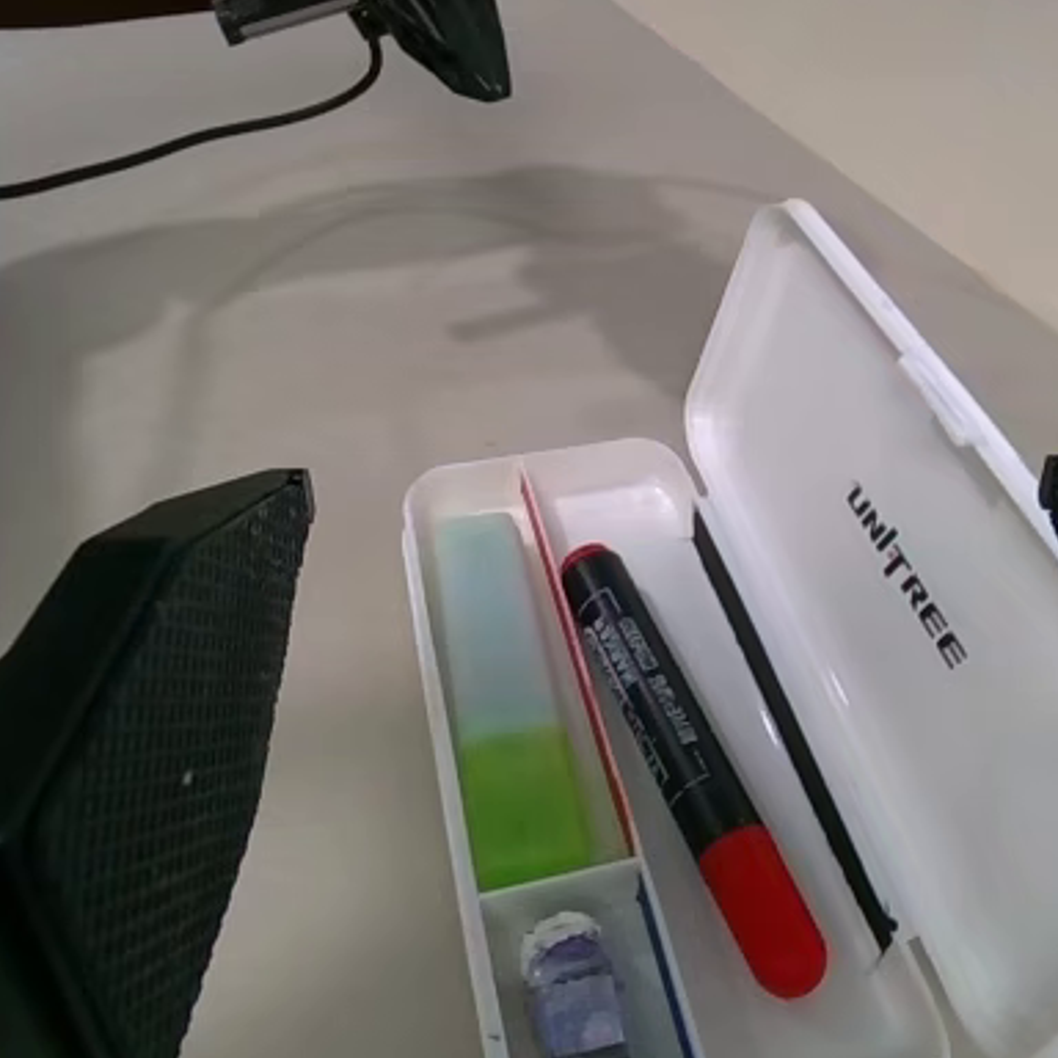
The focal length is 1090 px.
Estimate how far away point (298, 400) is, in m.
0.392
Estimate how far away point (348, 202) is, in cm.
50.5
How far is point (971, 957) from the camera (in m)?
0.221
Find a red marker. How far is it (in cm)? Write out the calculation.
Pixel: (750, 880)
Opposite edges: (662, 787), (723, 755)
Apparent size = sqrt((723 - 662)**2 + (787 - 755)**2) = 69 px
Actual size ~ 1.6 cm
Depth = focal length * actual size / apparent size = 1090 * 1.6 / 69 = 25.3 cm
